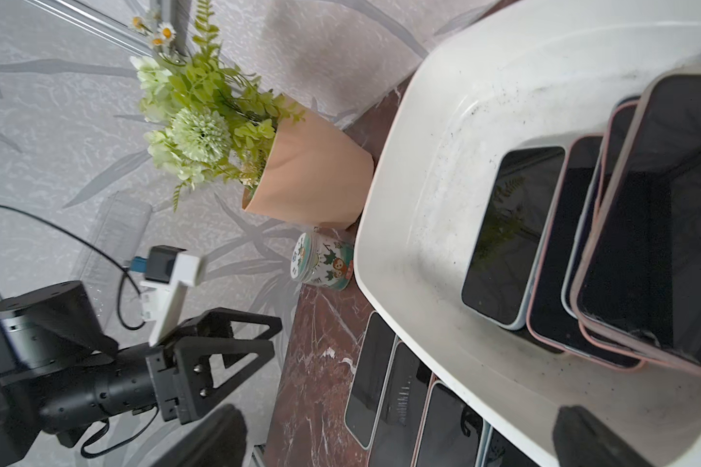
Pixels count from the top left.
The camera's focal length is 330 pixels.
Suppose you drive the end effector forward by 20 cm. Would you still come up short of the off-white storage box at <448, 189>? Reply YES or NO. YES.
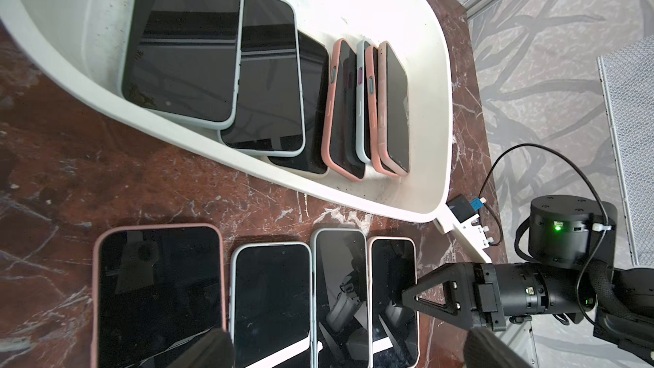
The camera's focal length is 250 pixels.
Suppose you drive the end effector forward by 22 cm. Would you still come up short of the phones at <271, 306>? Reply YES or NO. NO.
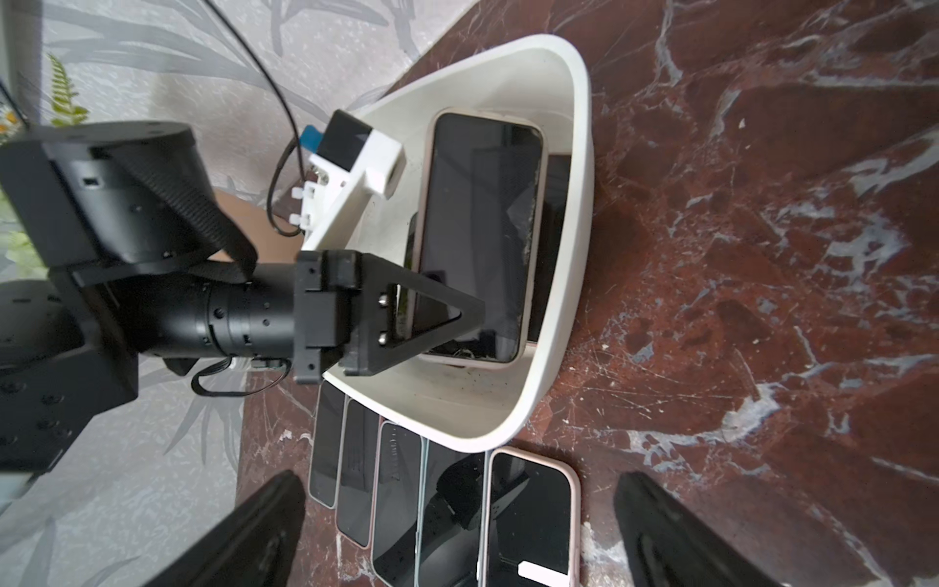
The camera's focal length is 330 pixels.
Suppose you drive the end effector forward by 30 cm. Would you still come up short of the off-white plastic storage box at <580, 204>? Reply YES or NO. NO.
